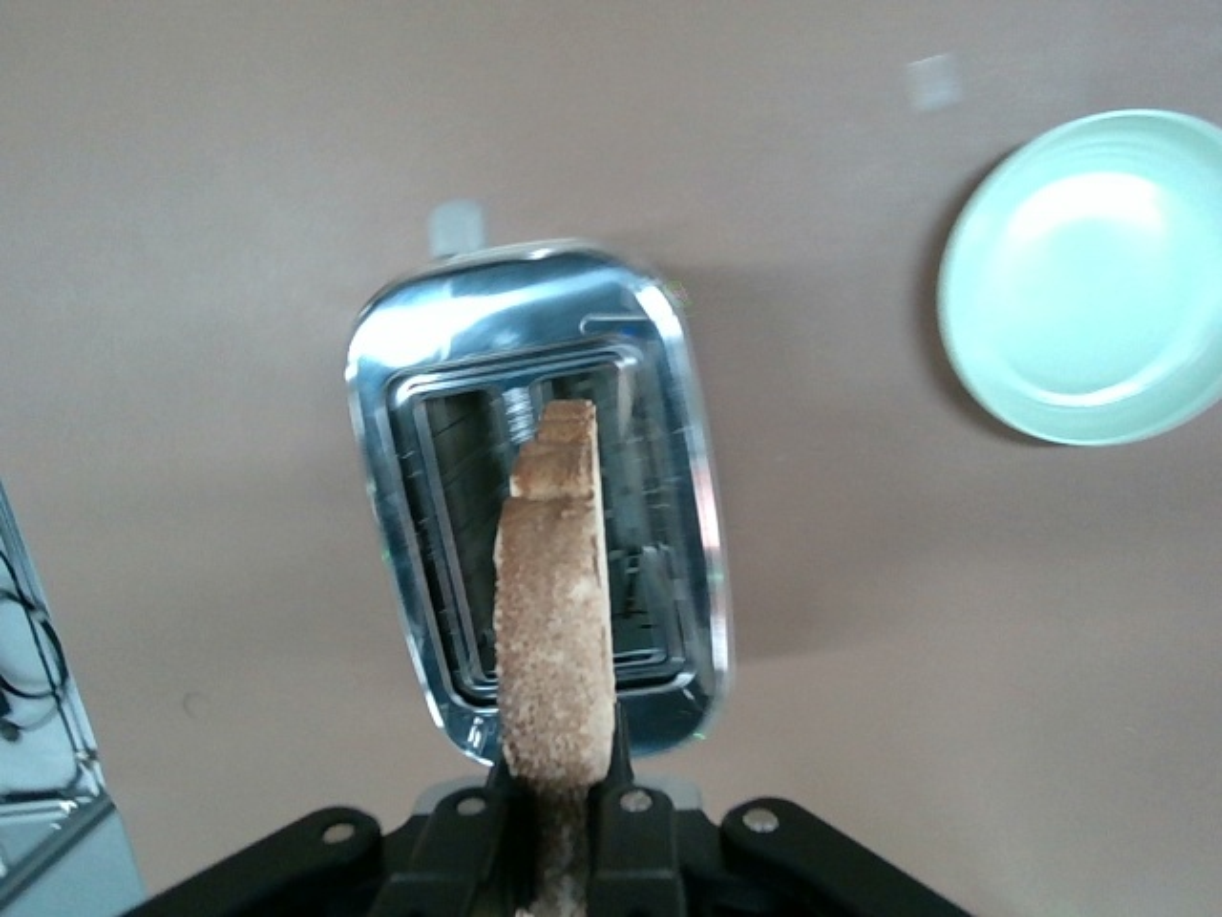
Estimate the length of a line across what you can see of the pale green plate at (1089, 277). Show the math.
True span ≈ 19.7 cm
Edges: (1078, 119), (1078, 446)
Span in pixels = 446 − 119 = 327 px
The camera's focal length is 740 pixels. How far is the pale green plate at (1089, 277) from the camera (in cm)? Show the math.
Distance from the camera = focal length × true span ÷ span in pixels = 740 × 19.7 ÷ 327 = 44.6 cm
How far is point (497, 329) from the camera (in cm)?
31.6
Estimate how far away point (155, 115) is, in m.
0.479
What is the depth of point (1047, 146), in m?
0.435
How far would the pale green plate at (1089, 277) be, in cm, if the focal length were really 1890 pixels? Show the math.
Distance from the camera = focal length × true span ÷ span in pixels = 1890 × 19.7 ÷ 327 = 113.9 cm
